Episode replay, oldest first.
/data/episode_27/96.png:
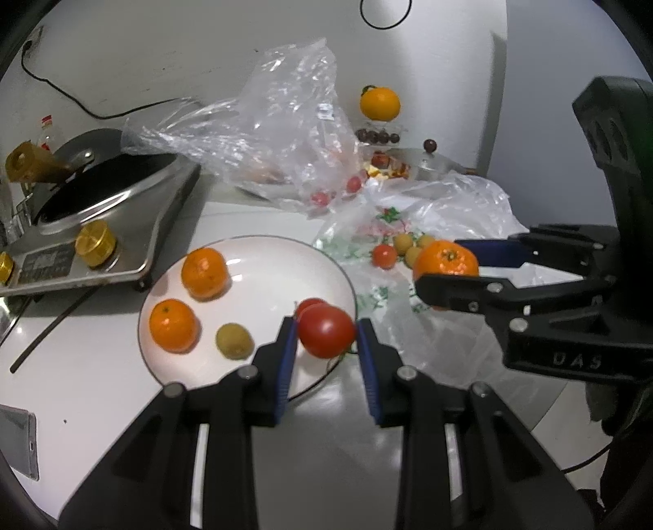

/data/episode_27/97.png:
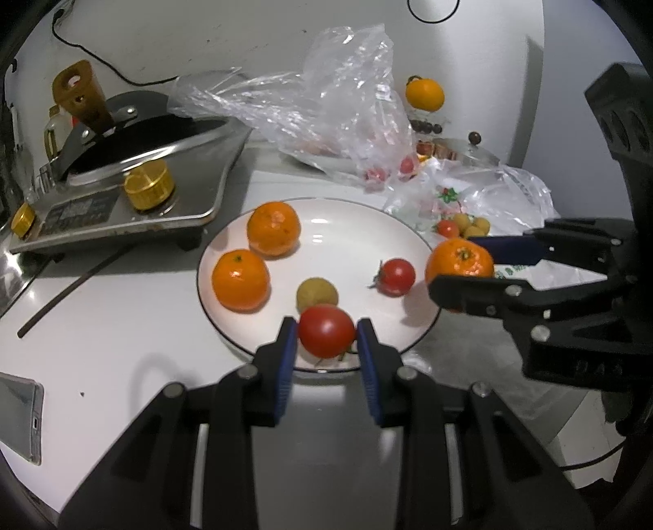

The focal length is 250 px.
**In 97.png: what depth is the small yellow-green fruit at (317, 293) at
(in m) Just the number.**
0.150

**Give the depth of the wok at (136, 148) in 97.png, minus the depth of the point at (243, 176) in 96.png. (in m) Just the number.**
-0.138

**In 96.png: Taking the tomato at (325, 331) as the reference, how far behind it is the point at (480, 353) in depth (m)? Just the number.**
0.069

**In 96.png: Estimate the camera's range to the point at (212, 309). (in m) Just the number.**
0.202

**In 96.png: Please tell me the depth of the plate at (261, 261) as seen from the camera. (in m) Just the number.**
0.245

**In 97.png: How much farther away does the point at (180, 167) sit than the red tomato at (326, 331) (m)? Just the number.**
0.072

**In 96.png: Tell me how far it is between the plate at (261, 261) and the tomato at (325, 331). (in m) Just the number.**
0.150

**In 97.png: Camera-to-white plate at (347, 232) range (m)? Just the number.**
0.234

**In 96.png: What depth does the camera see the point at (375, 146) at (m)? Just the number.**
0.538

